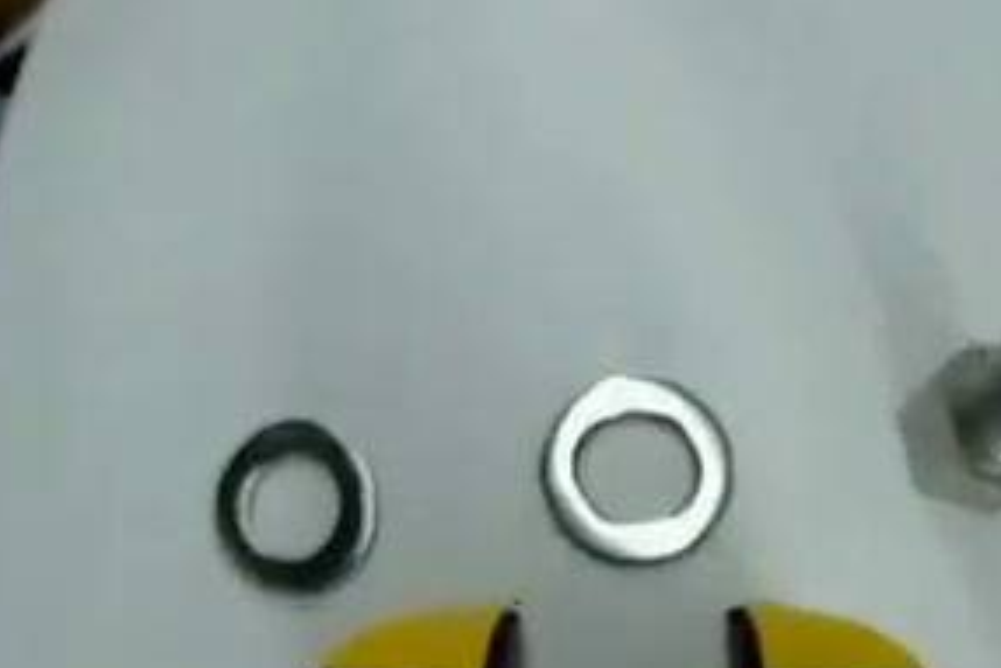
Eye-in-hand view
Q1. Confirm or deny: the washer at (614, 400) is wider than 9 centimetres.
A1. No.

Q2. The washer at (614, 400) is how far from the camera? No need to be exact. Say it as you would aloud.
A2. Fourteen centimetres.

